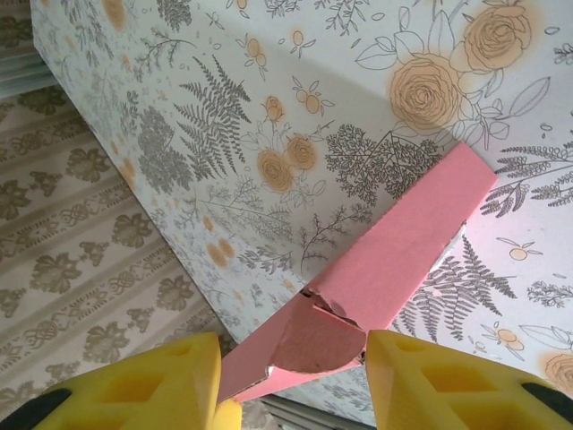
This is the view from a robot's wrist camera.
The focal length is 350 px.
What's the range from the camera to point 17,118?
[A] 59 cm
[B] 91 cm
[A]

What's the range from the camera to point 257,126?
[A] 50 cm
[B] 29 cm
[B]

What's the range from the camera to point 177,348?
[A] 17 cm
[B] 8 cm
[B]

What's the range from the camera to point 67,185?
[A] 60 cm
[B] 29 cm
[A]

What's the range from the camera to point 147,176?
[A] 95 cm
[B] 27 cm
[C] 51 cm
[C]

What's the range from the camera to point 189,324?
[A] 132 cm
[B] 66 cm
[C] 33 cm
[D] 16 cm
[B]

